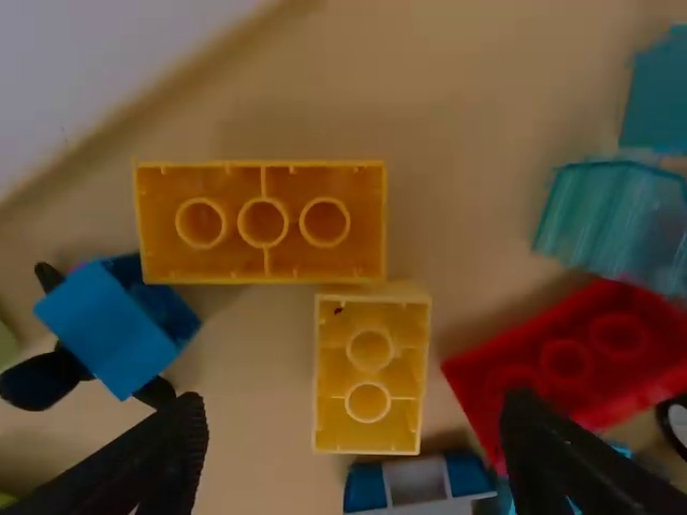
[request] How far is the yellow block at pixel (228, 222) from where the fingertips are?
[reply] ~0.059 m
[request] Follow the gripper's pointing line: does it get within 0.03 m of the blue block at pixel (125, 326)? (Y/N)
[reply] N
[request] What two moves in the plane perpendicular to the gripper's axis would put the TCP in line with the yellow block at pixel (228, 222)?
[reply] left 0.034 m; up 0.032 m
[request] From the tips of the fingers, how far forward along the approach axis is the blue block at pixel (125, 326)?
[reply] ~0.021 m
